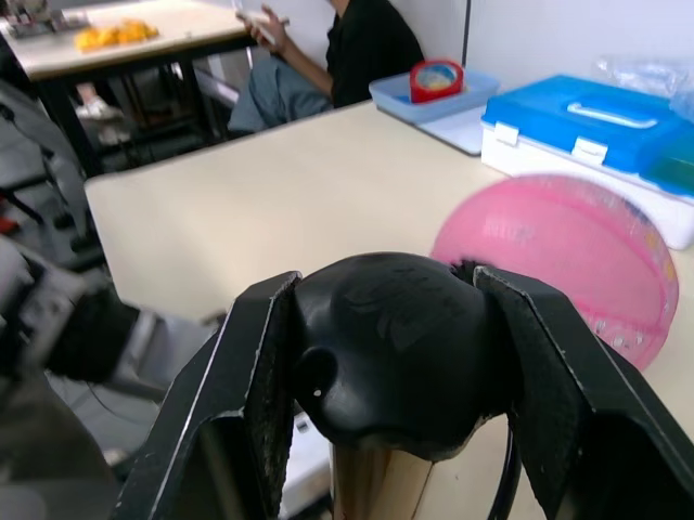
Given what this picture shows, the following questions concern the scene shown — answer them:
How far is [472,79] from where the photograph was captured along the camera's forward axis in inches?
33.08

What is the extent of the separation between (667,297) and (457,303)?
0.265 m

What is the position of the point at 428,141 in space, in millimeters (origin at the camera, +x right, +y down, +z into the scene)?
(142, -209, 745)

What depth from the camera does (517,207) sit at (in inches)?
11.18

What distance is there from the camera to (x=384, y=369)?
6.9 cm

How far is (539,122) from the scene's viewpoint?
554mm

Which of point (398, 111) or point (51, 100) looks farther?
point (51, 100)

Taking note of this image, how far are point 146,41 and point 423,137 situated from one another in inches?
40.60

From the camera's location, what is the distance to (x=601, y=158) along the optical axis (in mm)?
499

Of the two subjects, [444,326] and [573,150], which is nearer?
[444,326]

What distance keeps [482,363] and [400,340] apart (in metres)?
0.015

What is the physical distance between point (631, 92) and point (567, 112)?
0.127m

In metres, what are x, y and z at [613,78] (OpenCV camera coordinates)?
(0.407, -0.279, 0.638)

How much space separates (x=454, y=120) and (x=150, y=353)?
69.0 centimetres

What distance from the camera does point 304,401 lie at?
0.075 m

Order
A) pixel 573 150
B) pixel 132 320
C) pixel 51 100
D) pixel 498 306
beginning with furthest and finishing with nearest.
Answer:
pixel 51 100
pixel 573 150
pixel 132 320
pixel 498 306

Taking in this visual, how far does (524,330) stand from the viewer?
0.239ft

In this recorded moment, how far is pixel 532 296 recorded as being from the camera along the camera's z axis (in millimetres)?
73

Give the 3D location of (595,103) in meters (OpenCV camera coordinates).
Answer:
(0.344, -0.217, 0.578)

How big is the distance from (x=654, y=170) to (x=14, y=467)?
2.994 ft

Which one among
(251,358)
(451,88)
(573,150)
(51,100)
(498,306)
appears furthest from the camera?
(51,100)

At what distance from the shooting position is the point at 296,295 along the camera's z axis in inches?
3.34

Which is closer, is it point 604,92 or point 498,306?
point 498,306
